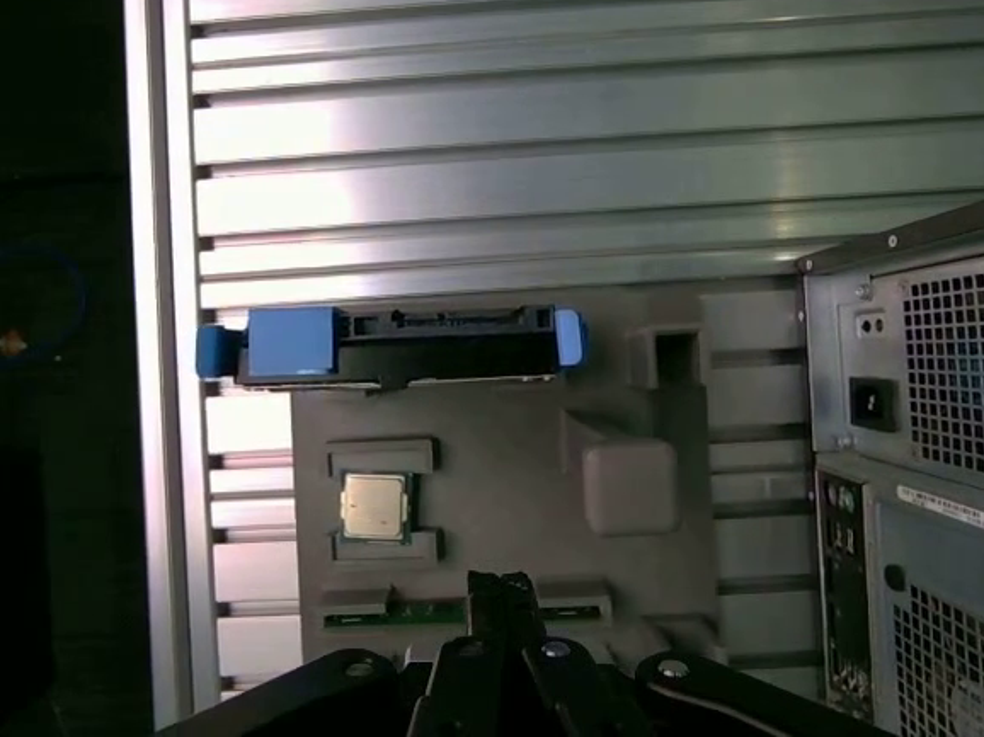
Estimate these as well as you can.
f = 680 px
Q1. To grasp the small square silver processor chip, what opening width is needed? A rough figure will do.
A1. ~33 mm

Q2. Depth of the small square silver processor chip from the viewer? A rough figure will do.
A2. ~339 mm

